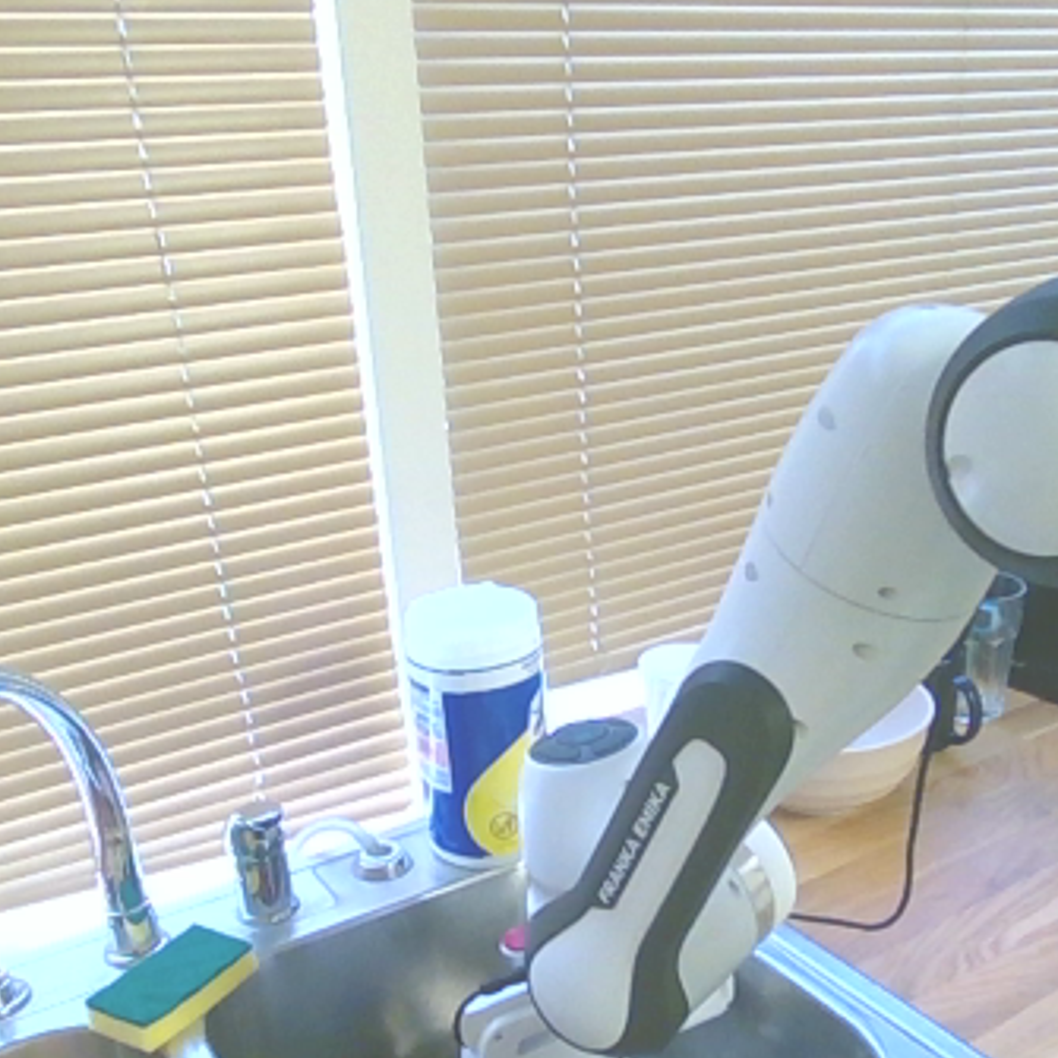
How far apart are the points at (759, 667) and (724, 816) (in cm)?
7.1
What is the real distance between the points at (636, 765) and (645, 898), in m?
0.14
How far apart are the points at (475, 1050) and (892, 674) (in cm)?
39.9
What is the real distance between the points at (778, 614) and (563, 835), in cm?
24.2
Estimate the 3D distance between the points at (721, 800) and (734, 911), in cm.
13.7
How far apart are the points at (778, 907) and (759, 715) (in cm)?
20.6
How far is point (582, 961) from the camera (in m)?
0.64
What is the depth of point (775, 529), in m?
0.56
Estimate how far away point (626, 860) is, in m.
0.61
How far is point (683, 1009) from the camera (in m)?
0.65
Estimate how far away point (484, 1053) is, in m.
0.80
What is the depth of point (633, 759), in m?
0.74
